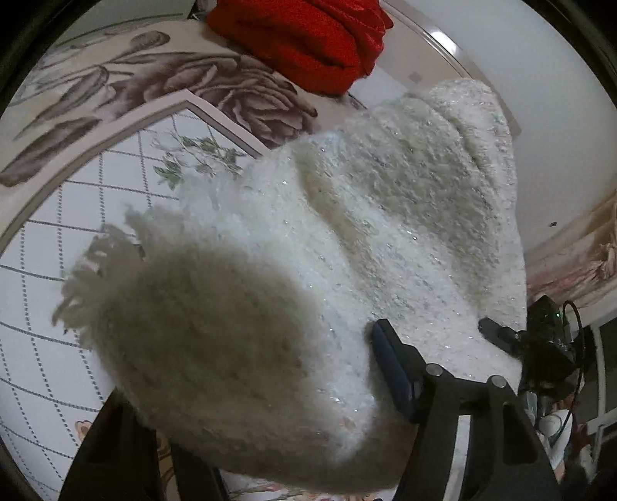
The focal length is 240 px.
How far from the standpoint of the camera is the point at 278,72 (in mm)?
500

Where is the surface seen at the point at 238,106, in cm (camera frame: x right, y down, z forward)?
(-12.9, -29.5, 35.8)

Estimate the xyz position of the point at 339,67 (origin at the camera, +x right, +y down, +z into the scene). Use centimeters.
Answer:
(8.6, -53.1, 47.2)

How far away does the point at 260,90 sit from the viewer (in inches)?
16.45

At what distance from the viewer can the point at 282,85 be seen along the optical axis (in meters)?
0.478

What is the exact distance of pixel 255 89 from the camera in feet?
1.343

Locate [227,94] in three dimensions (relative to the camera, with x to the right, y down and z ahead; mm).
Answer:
(-156, -331, 356)

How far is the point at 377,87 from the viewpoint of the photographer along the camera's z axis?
745 millimetres

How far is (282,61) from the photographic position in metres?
0.466

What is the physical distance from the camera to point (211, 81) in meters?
0.347

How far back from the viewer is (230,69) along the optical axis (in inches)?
15.64

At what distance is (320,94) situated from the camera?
0.560 meters
